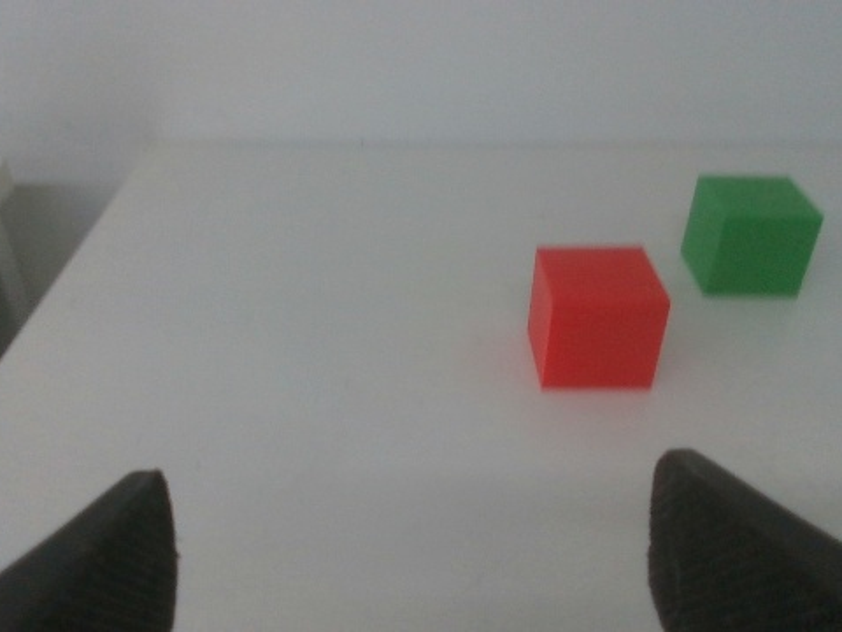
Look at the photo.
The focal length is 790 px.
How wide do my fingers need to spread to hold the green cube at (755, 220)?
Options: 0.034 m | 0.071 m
0.071 m
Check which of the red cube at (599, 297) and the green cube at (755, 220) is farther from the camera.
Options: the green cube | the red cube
the green cube
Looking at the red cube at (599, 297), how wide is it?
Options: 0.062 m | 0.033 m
0.062 m
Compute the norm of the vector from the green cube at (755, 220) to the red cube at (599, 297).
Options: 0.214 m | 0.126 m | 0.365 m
0.126 m
